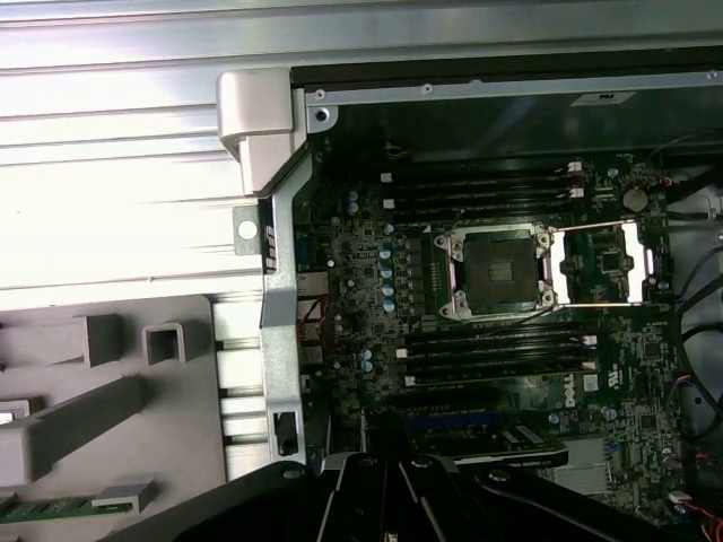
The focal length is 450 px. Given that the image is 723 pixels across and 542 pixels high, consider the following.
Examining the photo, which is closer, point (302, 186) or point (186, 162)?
point (302, 186)

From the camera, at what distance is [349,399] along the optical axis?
0.355 metres

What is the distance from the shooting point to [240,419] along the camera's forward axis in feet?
1.212

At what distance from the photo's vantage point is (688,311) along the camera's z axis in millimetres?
373

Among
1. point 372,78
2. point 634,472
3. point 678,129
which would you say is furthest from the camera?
point 634,472

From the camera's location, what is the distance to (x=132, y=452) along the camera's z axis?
36.3 cm

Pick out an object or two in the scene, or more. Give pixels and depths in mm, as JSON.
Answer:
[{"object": "green motherboard", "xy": [362, 272], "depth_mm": 356}]

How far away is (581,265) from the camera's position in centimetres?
36.2

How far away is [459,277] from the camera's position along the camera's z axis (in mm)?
356

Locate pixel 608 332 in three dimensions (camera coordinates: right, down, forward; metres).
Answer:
(0.202, 0.043, 0.361)

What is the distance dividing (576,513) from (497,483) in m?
0.019

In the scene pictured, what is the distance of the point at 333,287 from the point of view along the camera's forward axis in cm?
35.5

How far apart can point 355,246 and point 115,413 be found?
21.7 cm

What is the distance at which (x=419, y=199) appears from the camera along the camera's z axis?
0.355 m

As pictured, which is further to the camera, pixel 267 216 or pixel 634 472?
pixel 634 472

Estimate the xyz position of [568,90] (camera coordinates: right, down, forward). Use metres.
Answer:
(0.100, -0.090, 0.212)

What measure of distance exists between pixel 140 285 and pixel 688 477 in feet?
1.562

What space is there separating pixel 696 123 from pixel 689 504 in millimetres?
293
